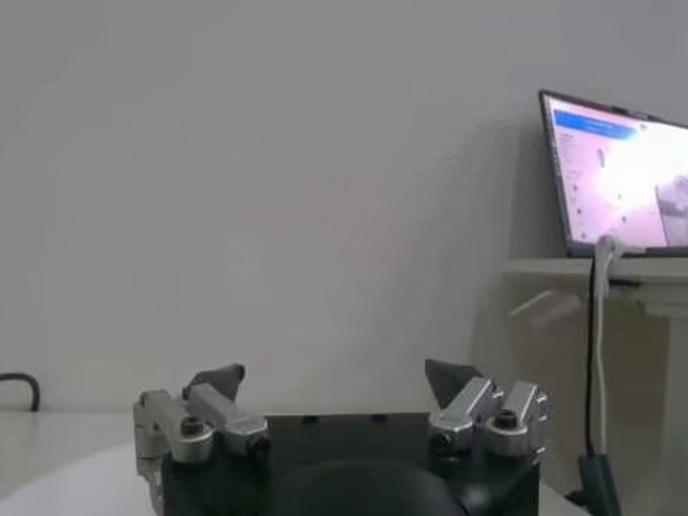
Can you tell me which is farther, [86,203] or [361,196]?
[361,196]

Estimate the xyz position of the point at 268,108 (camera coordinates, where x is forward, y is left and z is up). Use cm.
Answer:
(59.0, 9.4, 18.2)

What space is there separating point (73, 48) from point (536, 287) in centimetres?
62.7

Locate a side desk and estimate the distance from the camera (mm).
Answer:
[641,277], 481 mm

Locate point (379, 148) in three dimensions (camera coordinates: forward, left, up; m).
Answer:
(0.635, -0.045, 0.143)

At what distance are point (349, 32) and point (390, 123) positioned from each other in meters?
0.126

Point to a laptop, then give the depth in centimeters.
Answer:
[649, 173], 71.5 centimeters

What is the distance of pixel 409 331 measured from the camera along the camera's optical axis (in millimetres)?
648

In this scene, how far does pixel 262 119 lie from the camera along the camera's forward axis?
588 millimetres

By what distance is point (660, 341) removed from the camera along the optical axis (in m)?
0.595

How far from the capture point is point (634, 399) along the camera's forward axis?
1.995ft

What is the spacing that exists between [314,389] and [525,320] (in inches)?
11.60

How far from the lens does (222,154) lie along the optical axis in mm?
573

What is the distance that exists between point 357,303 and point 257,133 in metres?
0.246

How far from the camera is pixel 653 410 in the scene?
602mm

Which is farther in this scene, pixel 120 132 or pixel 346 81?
pixel 346 81

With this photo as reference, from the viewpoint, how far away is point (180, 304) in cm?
55.9

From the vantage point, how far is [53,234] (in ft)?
1.698

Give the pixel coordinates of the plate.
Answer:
[59, 496]

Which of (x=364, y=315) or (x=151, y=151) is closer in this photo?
(x=151, y=151)
